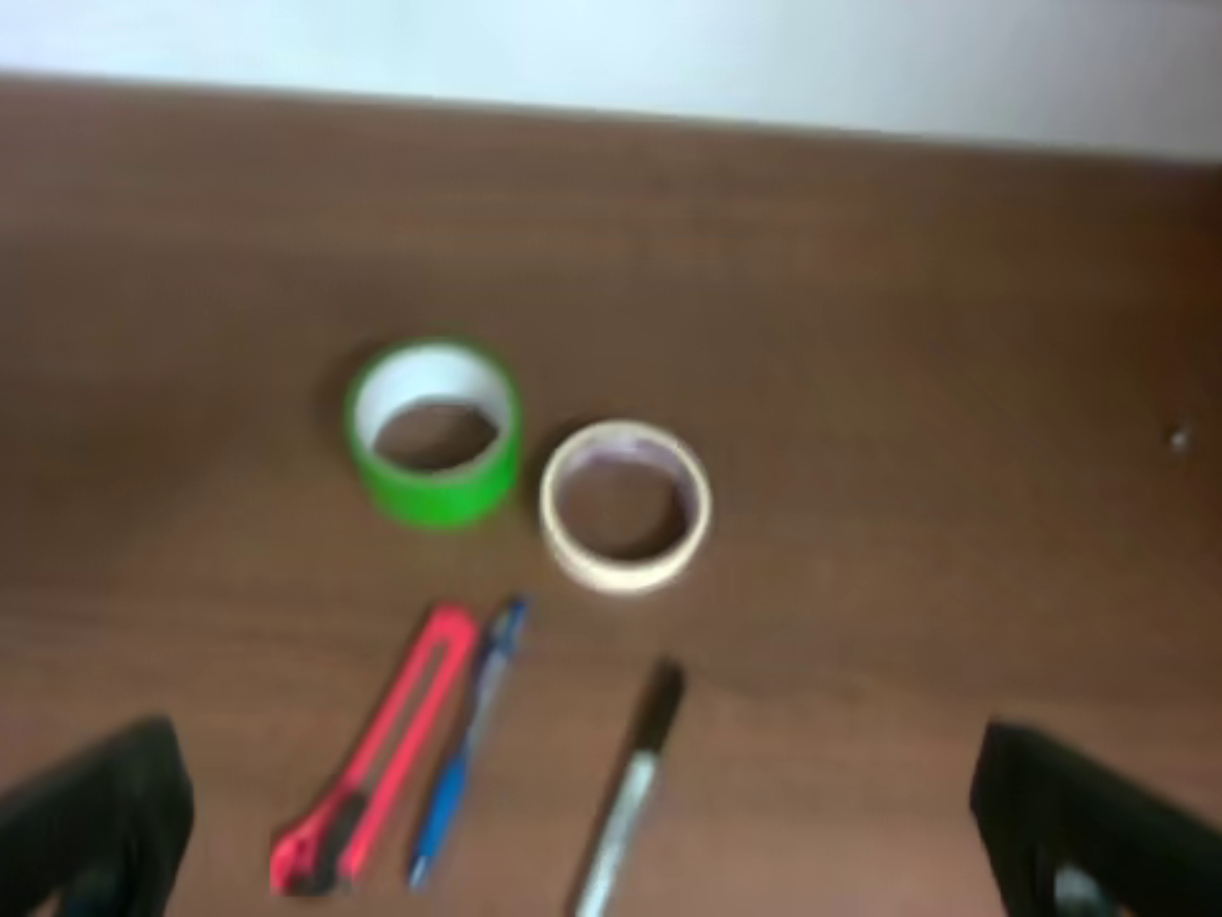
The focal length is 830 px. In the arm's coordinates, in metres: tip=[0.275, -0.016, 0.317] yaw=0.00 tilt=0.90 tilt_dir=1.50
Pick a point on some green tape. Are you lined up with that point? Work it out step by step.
Green tape: pixel (436, 434)
Going straight down, the gripper lands at: (524, 845)
Offset right in the picture ≈ -0.060 m
Offset up in the picture ≈ 0.217 m
Picture right, in the arm's axes = (cos(yaw), sin(yaw)) = (cos(0.00), sin(0.00)) = (1.000, 0.000)
Picture up, in the arm's axes = (-sin(yaw), cos(yaw)) = (0.000, 1.000)
Move = offset right · picture right + offset up · picture up = -0.060 · (1.000, 0.000) + 0.217 · (0.000, 1.000) = (-0.060, 0.217) m
New position = tip + move = (0.275, -0.016) + (-0.060, 0.217) = (0.215, 0.201) m
Length of the move = √((-0.060)² + 0.217²) = 0.225 m
Lined up (within 0.02 m)? 0.225 ≥ 0.02, so no
